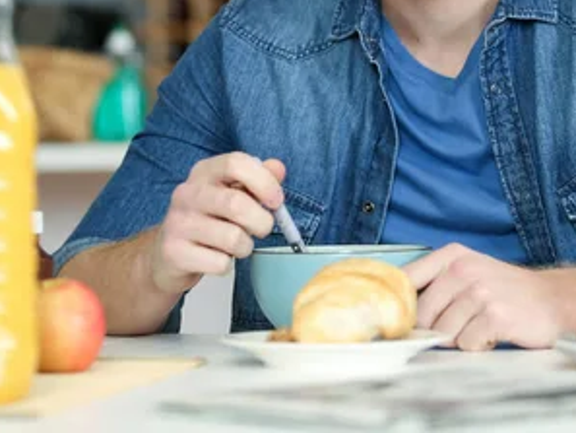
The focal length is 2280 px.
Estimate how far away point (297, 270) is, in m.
1.490
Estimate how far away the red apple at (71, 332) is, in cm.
132.7
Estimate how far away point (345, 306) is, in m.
1.335
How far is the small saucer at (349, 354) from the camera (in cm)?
131.0
